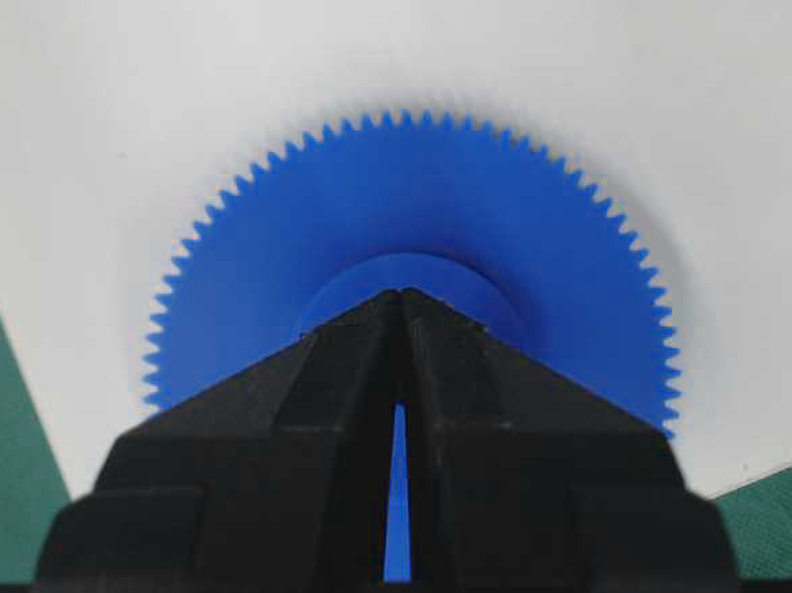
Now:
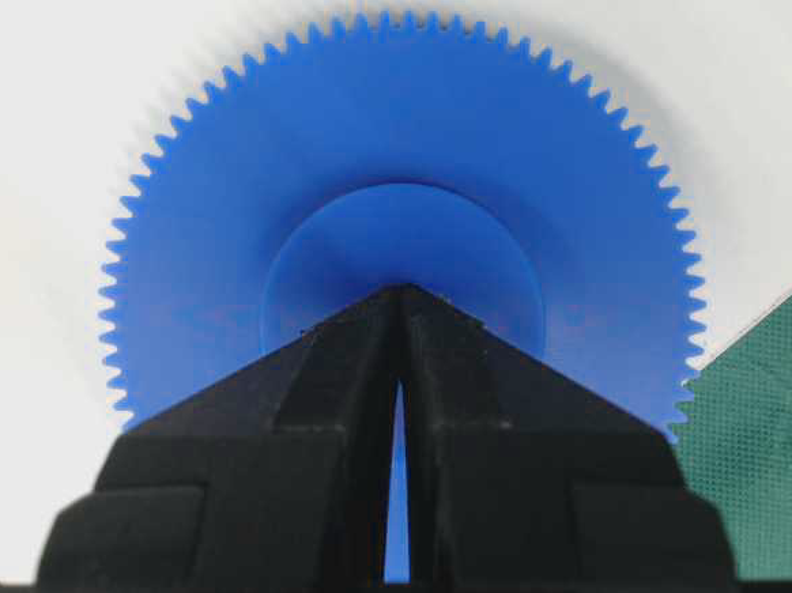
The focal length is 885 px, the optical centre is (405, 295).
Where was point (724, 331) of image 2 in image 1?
[761, 466]
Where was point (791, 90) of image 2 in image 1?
out of view
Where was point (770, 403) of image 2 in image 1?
[783, 543]
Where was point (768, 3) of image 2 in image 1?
out of view
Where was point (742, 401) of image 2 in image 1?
[758, 534]
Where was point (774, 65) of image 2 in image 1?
out of view
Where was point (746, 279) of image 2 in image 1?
out of view
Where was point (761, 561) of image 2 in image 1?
out of view
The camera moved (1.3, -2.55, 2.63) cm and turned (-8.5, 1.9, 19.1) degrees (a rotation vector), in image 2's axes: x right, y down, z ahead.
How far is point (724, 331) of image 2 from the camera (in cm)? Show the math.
Match in image 1: (761, 466)
Lens distortion: small
Without the rotation = (761, 466) rotated by (8.5, -1.9, -19.1) degrees = (739, 216)
Shift in y = 216 - 331 = -115 px
Pixels from centre = 216 - 295 = -79 px
Depth = (focal length * move down - pixels from centre * move ahead) / shift = (885 * (-2.55) - (-79) * 2.63) / (-115) = (-2256.75 - (-207.77)) / (-115) = -2048.98 / (-115) = 17.8 cm
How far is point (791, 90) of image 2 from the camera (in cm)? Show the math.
Match in image 1: out of view, so can't triangulate
Depth by eye ~ 16.9 cm
